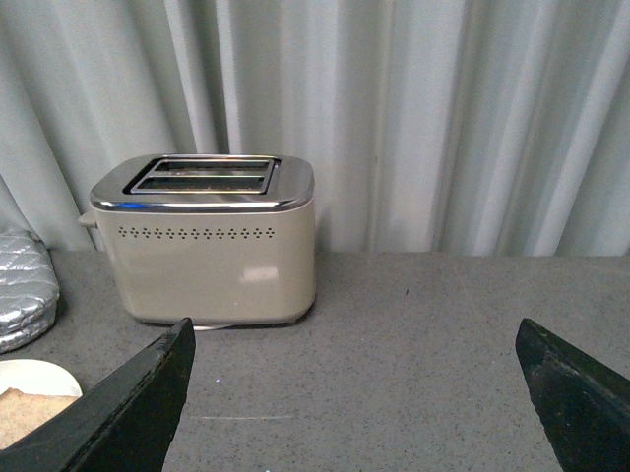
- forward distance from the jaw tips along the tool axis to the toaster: 29 cm
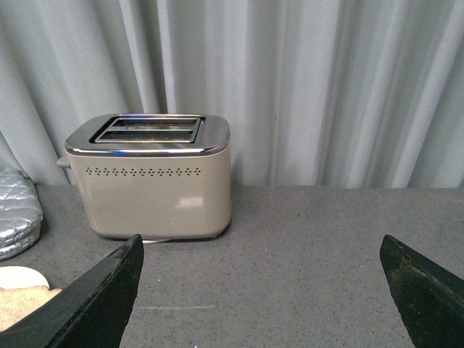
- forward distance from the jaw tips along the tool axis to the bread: 17 cm
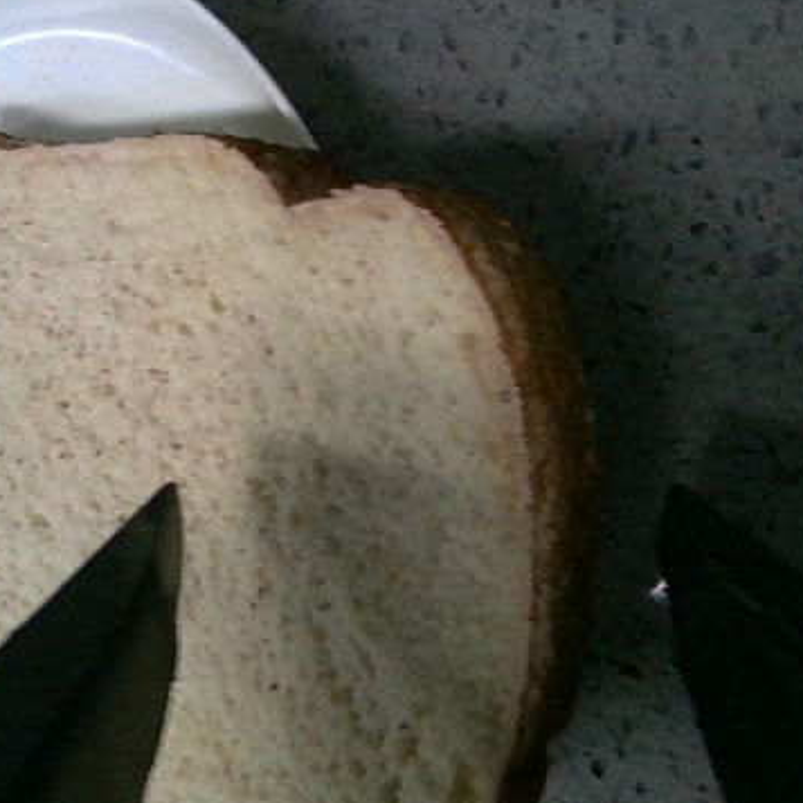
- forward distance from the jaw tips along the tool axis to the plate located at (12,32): 9 cm
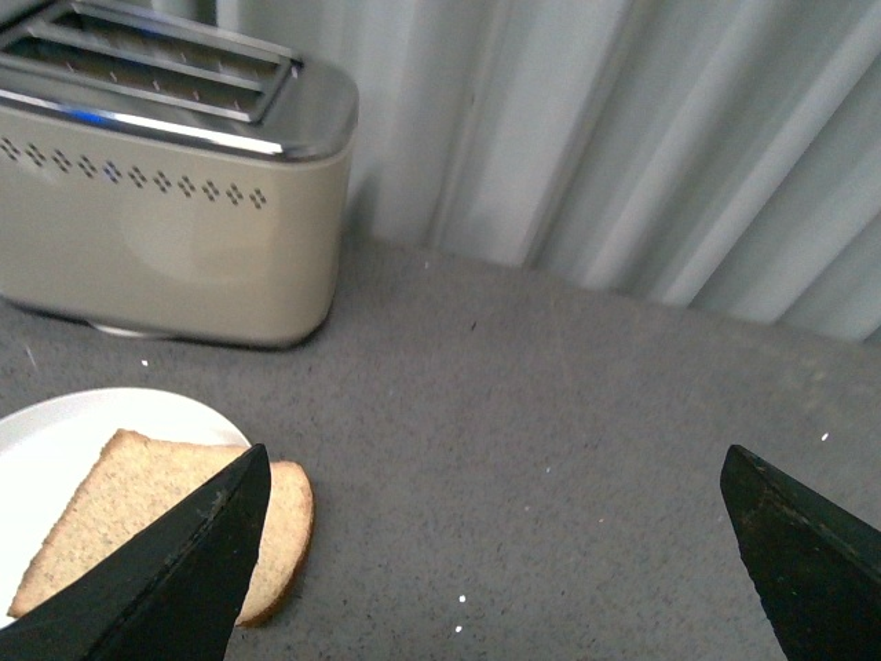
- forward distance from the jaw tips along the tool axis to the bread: 16 cm
